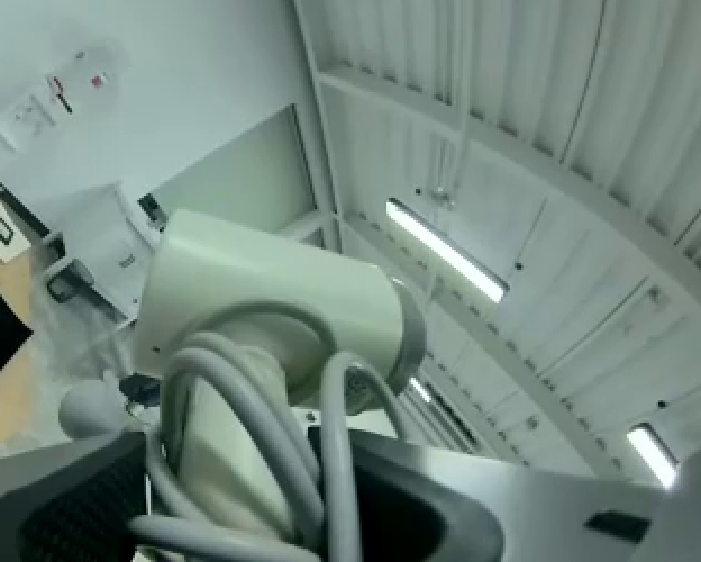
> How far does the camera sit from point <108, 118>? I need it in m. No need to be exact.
About 1.7 meters
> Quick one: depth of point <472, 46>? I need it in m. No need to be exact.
About 1.7 meters
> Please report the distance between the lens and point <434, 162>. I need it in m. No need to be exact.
About 2.6 meters
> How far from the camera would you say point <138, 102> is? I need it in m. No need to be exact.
About 1.8 meters
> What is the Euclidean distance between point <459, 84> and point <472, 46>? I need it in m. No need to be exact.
About 0.3 meters
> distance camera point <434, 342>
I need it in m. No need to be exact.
About 4.6 meters
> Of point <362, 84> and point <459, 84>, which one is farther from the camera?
Point <362, 84>
